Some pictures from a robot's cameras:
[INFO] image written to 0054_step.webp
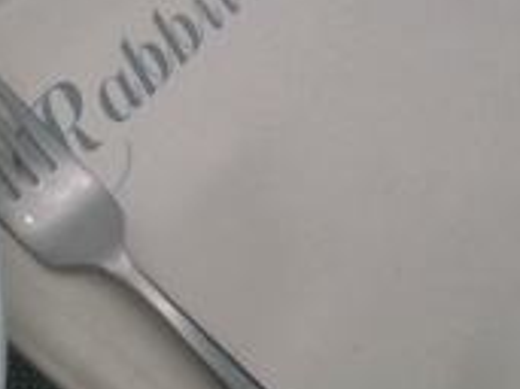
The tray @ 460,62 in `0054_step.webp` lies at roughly 20.1 centimetres from the camera.
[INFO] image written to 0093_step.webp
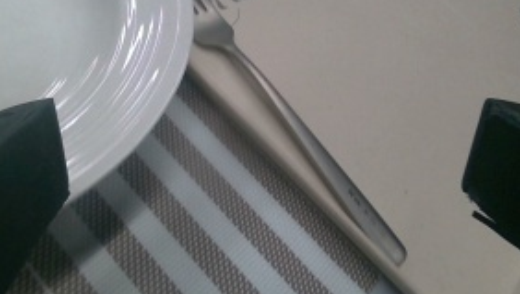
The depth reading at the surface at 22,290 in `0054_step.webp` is 14.7 centimetres.
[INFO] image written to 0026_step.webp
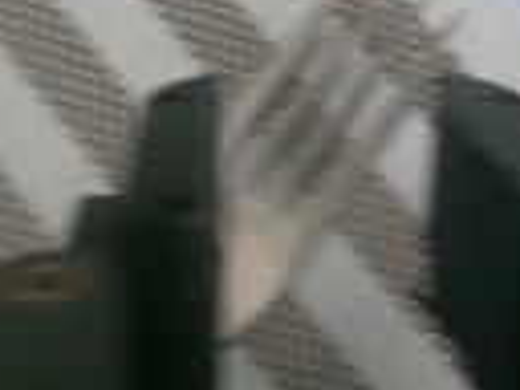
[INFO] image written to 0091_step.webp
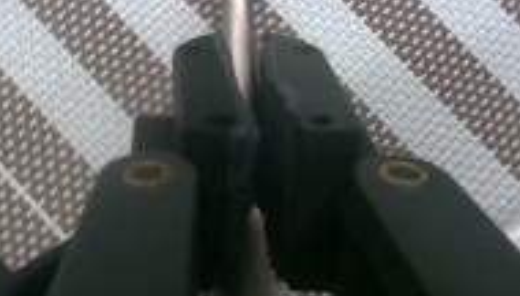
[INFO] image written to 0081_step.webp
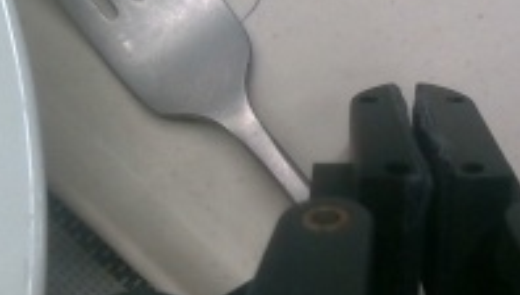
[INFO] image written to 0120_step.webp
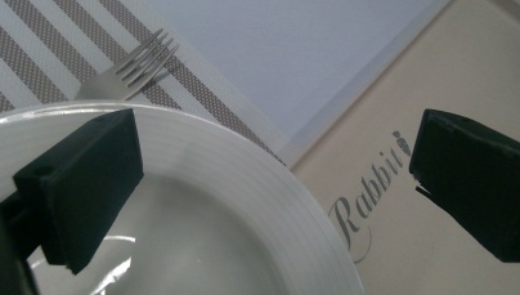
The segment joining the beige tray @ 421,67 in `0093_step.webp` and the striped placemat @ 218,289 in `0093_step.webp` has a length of 17.9 centimetres.
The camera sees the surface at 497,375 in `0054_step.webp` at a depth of 16.4 centimetres.
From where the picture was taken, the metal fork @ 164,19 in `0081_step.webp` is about 11.4 centimetres away.
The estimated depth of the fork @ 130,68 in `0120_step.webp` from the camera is 17.4 centimetres.
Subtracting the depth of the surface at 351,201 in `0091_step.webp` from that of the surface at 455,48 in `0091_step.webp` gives 3.9 centimetres.
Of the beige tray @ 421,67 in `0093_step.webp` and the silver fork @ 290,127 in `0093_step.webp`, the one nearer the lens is the silver fork.
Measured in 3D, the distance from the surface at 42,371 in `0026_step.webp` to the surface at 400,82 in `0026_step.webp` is 9.1 centimetres.
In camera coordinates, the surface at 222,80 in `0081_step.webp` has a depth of 11.2 centimetres.
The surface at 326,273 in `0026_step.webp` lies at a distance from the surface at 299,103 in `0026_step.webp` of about 2.7 centimetres.
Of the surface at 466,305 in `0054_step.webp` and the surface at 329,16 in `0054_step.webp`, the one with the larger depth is the surface at 329,16 in `0054_step.webp`.
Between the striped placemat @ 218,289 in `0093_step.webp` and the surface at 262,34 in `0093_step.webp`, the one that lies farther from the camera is the surface at 262,34 in `0093_step.webp`.
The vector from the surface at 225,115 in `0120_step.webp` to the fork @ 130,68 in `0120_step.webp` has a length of 6.6 centimetres.
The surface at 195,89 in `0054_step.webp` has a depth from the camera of 18.0 centimetres.
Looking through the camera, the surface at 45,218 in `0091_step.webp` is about 10.3 centimetres away.
